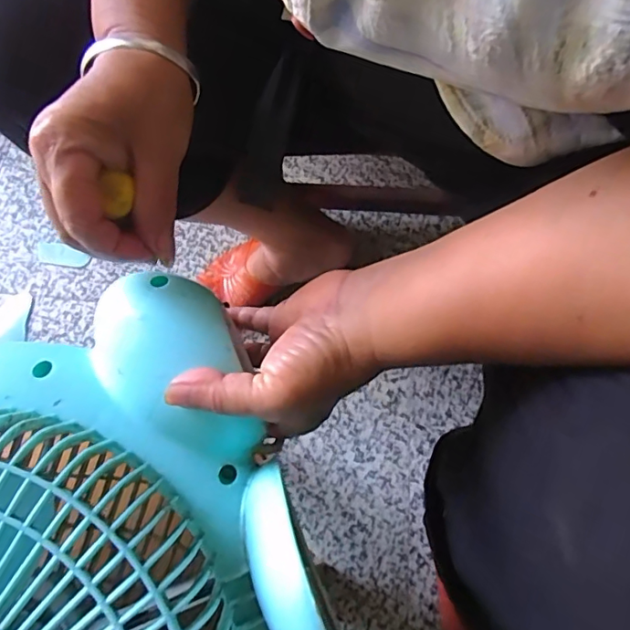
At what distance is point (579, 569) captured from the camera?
0.190 metres

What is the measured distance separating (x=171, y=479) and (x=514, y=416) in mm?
169

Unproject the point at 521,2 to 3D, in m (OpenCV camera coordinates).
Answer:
(0.050, -0.076, 0.122)

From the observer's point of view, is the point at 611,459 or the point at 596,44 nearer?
the point at 596,44

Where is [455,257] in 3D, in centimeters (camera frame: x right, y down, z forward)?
(6.1, -2.6, 22.8)

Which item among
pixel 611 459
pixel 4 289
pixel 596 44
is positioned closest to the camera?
pixel 596 44

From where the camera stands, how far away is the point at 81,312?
0.645m

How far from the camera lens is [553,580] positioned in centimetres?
20.0

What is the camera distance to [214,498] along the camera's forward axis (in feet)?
0.891

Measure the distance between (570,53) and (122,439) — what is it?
24.7 cm

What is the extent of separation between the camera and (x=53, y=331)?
636 millimetres

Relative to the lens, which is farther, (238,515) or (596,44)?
(238,515)

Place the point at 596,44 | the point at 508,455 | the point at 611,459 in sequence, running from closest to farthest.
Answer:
the point at 596,44 → the point at 611,459 → the point at 508,455

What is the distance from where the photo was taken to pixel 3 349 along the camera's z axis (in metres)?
0.277

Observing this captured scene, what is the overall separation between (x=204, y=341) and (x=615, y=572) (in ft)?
0.621

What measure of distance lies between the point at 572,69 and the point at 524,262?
83mm

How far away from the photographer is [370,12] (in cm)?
15.2

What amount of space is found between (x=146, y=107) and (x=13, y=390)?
0.163 metres

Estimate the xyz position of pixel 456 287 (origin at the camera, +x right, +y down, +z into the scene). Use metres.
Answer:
(0.059, -0.012, 0.219)

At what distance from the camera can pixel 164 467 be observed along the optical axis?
26.6 cm

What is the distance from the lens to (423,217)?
0.688 metres

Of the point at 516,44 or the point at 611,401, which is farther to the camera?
the point at 611,401

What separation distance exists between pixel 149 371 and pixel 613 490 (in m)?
0.200
